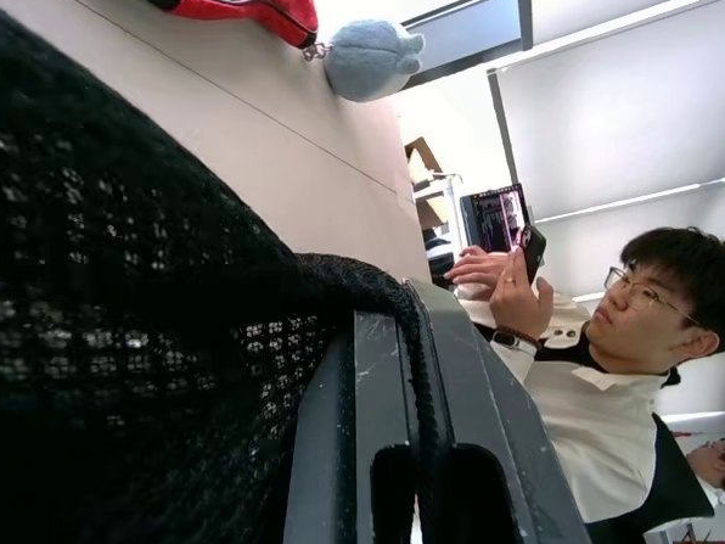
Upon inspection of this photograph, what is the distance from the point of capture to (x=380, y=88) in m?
0.43

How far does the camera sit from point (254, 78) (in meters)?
0.32

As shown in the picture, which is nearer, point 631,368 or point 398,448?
point 398,448

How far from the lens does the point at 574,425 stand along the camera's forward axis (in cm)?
83.1

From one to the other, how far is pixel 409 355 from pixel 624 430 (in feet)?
3.01

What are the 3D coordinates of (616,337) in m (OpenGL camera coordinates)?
(0.417, -0.108, -0.789)

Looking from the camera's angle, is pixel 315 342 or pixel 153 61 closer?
pixel 315 342

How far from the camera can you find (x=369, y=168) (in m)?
0.52

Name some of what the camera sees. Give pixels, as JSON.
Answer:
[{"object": "black drawstring pouch", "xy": [136, 338]}]

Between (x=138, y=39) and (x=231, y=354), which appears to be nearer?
(x=231, y=354)

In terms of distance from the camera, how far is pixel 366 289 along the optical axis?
3.17 inches

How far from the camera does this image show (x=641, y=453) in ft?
2.71

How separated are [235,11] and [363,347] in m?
0.27

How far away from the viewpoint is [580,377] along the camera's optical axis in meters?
0.84

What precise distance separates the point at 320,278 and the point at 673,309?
0.80 metres

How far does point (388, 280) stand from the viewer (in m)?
0.08

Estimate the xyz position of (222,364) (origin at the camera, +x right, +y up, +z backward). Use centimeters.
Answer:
(-2.4, -1.6, -8.1)
